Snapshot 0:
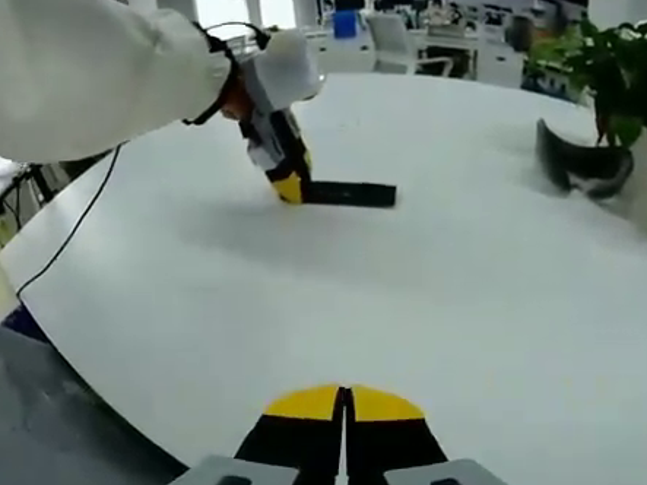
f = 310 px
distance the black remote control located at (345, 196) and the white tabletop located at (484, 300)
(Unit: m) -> About 0.204 metres
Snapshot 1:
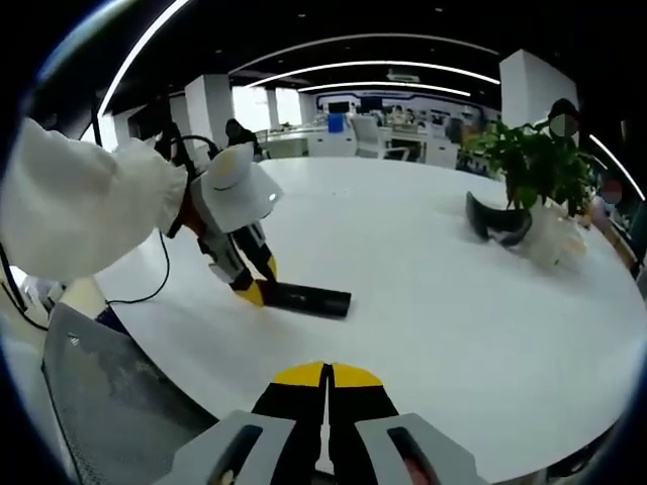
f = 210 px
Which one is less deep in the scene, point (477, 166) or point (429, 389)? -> Point (429, 389)
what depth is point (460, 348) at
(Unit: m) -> About 0.201 metres
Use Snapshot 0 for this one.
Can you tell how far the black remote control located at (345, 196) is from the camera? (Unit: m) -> About 0.372 metres
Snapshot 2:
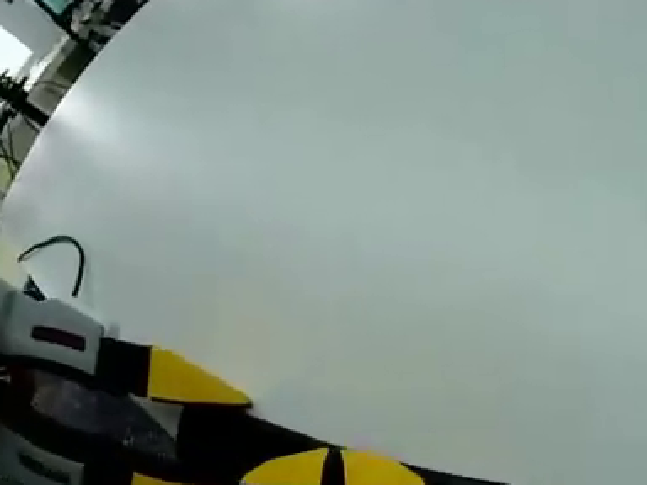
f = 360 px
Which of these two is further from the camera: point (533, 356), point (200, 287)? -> Point (200, 287)
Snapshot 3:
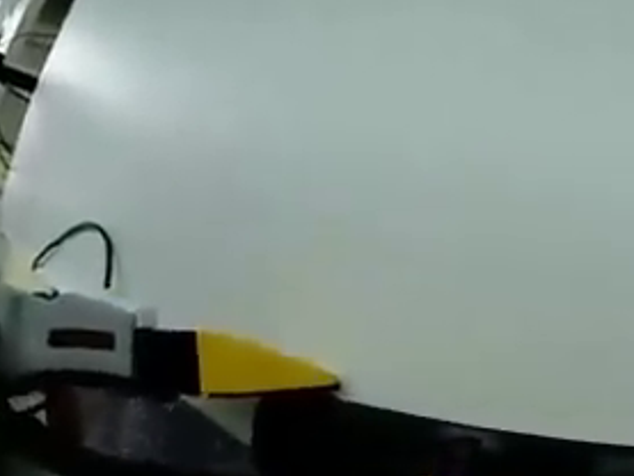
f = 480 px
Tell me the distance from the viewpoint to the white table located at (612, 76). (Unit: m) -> About 0.124 metres
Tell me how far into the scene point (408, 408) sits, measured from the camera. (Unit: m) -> About 0.149 metres
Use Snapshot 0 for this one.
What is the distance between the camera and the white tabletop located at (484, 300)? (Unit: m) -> About 0.243 metres
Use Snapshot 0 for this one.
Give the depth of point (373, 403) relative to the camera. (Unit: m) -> About 0.086 metres
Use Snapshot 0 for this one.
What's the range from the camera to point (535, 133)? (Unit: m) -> About 0.508 metres
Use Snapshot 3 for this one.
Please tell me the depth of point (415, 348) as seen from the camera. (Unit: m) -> About 0.152 metres
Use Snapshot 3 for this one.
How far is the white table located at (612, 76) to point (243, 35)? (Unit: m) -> About 0.208 metres
